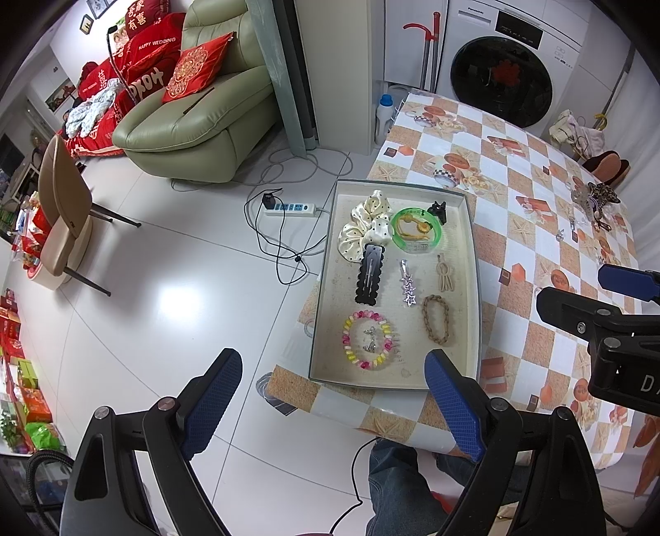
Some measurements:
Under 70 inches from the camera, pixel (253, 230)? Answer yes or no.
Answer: yes
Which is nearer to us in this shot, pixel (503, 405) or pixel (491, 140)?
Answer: pixel (503, 405)
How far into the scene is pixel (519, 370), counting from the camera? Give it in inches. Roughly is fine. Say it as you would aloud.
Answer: eleven inches
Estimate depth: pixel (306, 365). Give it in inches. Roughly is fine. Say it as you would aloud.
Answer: twelve inches
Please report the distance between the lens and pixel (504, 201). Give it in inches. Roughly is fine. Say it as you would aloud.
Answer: fifteen inches
